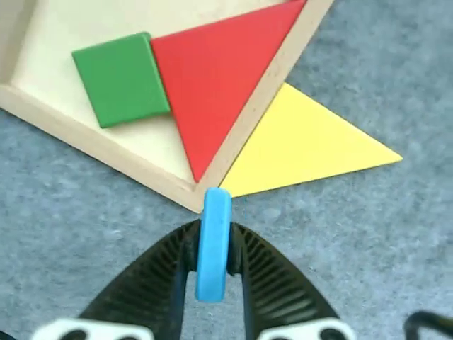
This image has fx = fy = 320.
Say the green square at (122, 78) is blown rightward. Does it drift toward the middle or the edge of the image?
The middle
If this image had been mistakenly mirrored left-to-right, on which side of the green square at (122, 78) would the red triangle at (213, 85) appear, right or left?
Left
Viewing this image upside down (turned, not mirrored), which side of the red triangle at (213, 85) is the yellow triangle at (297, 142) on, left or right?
Left
